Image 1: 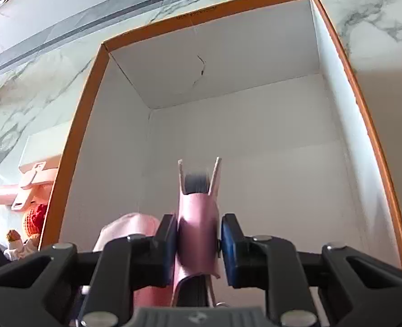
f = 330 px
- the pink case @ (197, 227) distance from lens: 12.5 centimeters
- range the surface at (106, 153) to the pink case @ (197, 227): 18.9 centimeters
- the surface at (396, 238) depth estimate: 13.7 centimeters
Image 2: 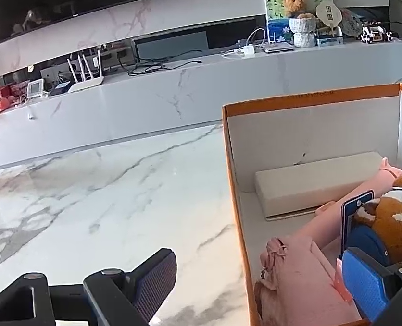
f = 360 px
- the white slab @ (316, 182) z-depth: 36.6 centimeters
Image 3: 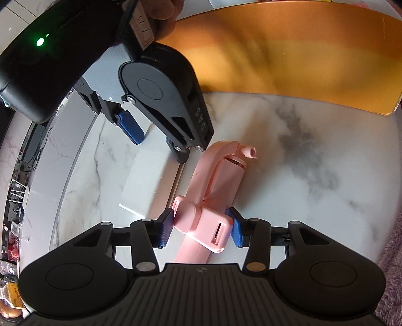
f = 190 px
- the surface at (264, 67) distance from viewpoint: 15.8 centimeters
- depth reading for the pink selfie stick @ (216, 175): 13.8 centimeters
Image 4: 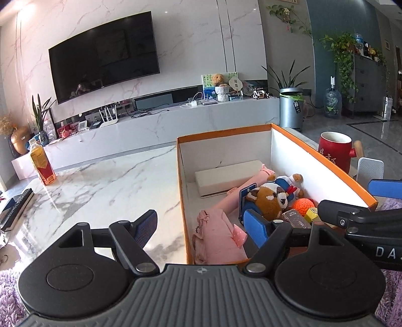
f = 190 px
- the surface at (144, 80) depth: 151.6 centimeters
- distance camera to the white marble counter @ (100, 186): 46.6 centimeters
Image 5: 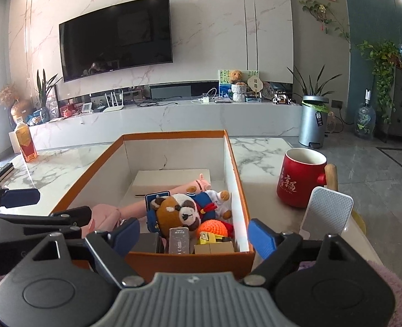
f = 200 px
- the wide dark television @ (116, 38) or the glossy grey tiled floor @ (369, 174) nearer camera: the glossy grey tiled floor
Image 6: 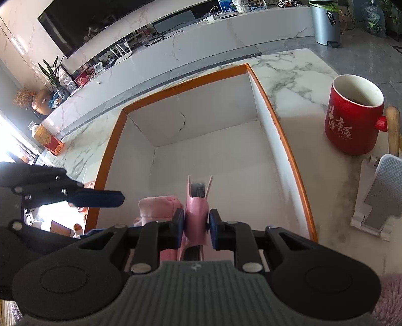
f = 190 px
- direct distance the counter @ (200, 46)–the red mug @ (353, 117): 143.1 centimeters
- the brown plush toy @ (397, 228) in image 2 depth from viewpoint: 22.9 centimeters
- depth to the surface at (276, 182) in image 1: 29.2 centimeters
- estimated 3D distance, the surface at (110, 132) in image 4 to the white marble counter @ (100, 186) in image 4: 117.8 centimeters
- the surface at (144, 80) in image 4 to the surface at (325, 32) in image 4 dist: 216.3 centimeters
